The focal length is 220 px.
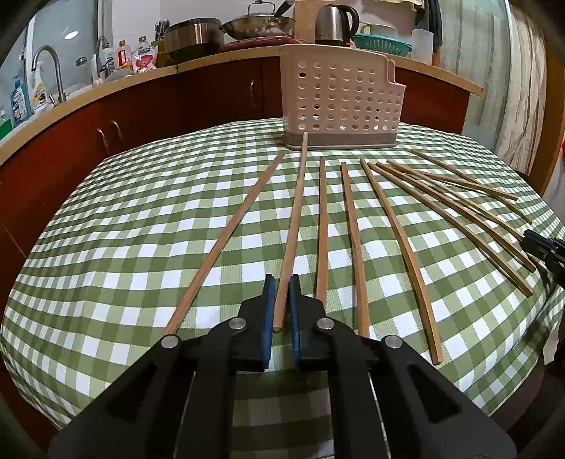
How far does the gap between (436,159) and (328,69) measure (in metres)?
0.23

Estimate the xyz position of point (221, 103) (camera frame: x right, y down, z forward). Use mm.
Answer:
(-227, -466, 696)

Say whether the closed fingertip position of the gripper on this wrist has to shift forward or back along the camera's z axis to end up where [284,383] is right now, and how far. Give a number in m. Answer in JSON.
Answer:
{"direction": "back", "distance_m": 0.044}

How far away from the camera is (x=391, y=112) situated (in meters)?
0.26

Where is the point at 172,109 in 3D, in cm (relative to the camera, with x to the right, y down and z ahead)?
(-42.9, -46.1, 68.1)

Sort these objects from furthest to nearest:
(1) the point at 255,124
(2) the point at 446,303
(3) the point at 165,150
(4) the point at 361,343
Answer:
(1) the point at 255,124
(3) the point at 165,150
(2) the point at 446,303
(4) the point at 361,343

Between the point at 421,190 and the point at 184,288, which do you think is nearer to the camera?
the point at 184,288

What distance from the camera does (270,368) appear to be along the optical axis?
9.3 centimetres

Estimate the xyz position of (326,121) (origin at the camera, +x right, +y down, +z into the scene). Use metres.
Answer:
(0.057, -0.140, 0.258)

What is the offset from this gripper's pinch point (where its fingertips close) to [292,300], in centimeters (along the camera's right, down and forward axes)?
(0.5, -0.2, -3.5)

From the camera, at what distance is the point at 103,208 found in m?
0.21

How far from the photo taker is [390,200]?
0.639 ft

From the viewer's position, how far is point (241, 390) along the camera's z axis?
8.3 centimetres

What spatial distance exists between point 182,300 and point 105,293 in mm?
70

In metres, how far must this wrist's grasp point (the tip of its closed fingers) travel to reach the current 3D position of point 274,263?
0.02

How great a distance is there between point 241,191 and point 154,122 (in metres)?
0.67

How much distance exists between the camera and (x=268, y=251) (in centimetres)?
15.2

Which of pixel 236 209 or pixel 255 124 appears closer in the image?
pixel 236 209

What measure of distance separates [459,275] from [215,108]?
0.86 m

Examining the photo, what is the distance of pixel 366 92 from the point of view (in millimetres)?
232

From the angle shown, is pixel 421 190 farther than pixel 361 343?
Yes

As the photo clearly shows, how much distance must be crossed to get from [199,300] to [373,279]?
11.1cm

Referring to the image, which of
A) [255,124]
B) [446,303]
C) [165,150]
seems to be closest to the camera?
[446,303]

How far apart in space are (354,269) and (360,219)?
5.2 cm

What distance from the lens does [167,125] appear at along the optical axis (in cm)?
67.8

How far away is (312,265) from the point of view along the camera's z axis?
5.54 inches

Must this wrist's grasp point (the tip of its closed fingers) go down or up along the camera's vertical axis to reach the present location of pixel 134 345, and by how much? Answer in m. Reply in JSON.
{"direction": "down", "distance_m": 0.036}
